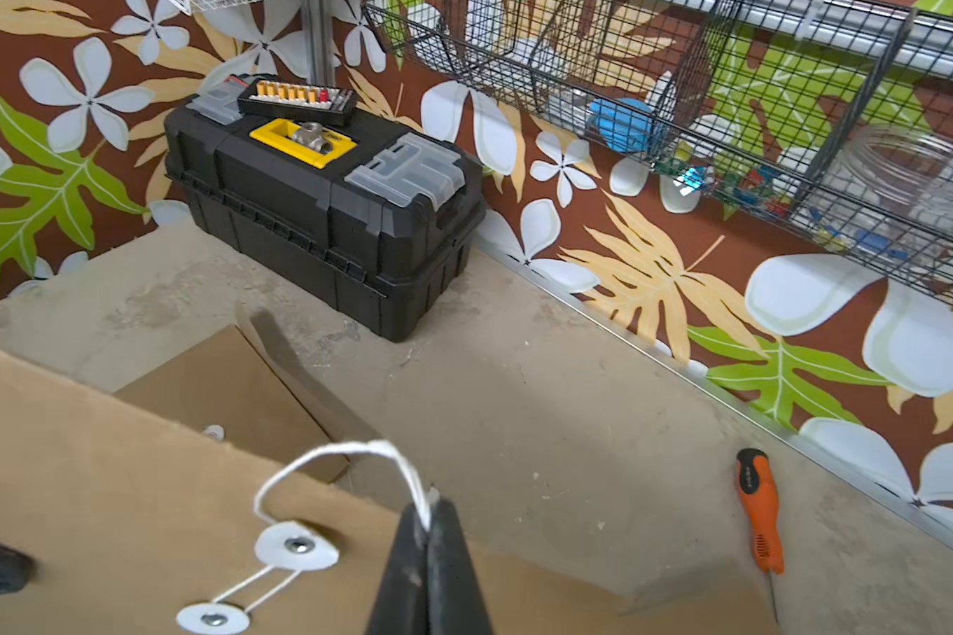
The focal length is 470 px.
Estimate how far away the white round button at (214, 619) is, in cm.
16.1
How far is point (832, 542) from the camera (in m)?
0.463
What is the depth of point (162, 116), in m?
0.705
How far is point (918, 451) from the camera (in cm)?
49.1
